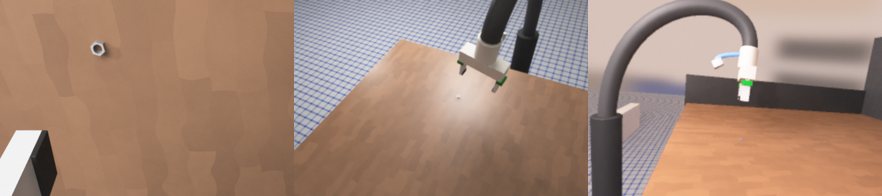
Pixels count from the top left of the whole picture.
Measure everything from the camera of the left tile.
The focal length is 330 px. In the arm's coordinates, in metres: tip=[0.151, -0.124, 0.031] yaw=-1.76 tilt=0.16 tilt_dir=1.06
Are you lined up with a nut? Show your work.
Nut: pixel (96, 51)
Where the gripper would land: (193, 48)
Gap right in the image: about -0.070 m
Gap up in the image: about -0.006 m
Image right, in the arm's axes = (cos(yaw), sin(yaw)) = (cos(-1.76), sin(-1.76)) = (-0.188, -0.982)
Image up, in the arm's axes = (-sin(yaw), cos(yaw)) = (0.982, -0.188)
Move = gap right * image right + gap up * image up = -0.070 * (-0.188, -0.982) + (-0.006) * (0.982, -0.188) = (0.007, 0.070) m
New position = tip + move = (0.151, -0.124) + (0.007, 0.070) = (0.158, -0.054) m
Length of the move = sqrt(0.007^2 + 0.070^2) = 0.070 m
Lined up (within 0.02 m)? 0.070 >= 0.02, so no
